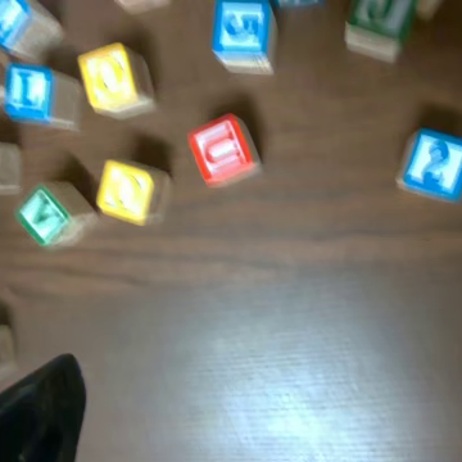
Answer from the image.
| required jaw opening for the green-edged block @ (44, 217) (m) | 0.031 |
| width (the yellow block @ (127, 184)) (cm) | 3.3 |
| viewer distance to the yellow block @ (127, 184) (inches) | 9.7 |
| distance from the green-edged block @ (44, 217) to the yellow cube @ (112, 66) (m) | 0.102 |
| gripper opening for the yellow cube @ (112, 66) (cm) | 3.8 |
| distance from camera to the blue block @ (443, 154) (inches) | 8.5 |
